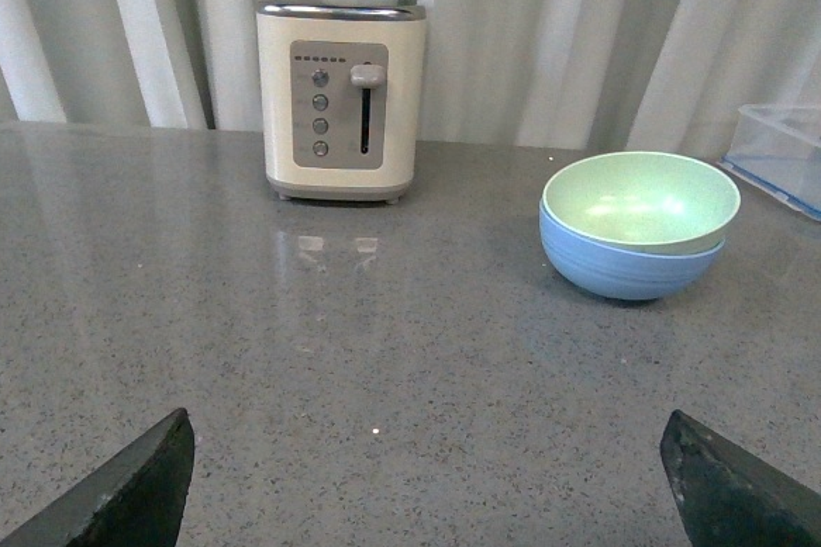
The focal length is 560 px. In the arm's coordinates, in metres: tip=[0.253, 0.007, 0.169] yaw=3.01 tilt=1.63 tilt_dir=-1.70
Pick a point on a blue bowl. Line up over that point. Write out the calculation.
Blue bowl: pixel (603, 269)
Spot straight below the gripper: below the picture
Offset right in the picture: about 0.155 m
Offset up in the picture: about 0.277 m
Picture right, in the arm's axes = (cos(yaw), sin(yaw)) = (cos(3.01), sin(3.01)) = (-0.991, 0.131)
Picture up, in the arm's axes = (-sin(yaw), cos(yaw)) = (-0.131, -0.991)
Move = offset right * picture right + offset up * picture up = 0.155 * (-0.991, 0.131) + 0.277 * (-0.131, -0.991) = (-0.190, -0.254) m
New position = tip + move = (0.253, 0.007) + (-0.190, -0.254) = (0.063, -0.247) m
Length of the move = sqrt((-0.190)^2 + (-0.254)^2) = 0.317 m
Lined up before the move (within 0.02 m)? 0.317 >= 0.02, so no
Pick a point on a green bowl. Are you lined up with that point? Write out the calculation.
Green bowl: pixel (641, 201)
Spot straight below the gripper: below the picture
Offset right in the picture: about 0.218 m
Offset up in the picture: about 0.373 m
Picture right, in the arm's axes = (cos(yaw), sin(yaw)) = (cos(3.01), sin(3.01)) = (-0.991, 0.131)
Picture up, in the arm's axes = (-sin(yaw), cos(yaw)) = (-0.131, -0.991)
Move = offset right * picture right + offset up * picture up = 0.218 * (-0.991, 0.131) + 0.373 * (-0.131, -0.991) = (-0.265, -0.341) m
New position = tip + move = (0.253, 0.007) + (-0.265, -0.341) = (-0.012, -0.334) m
Length of the move = sqrt((-0.265)^2 + (-0.341)^2) = 0.432 m
Lined up (within 0.02 m)? 0.432 >= 0.02, so no
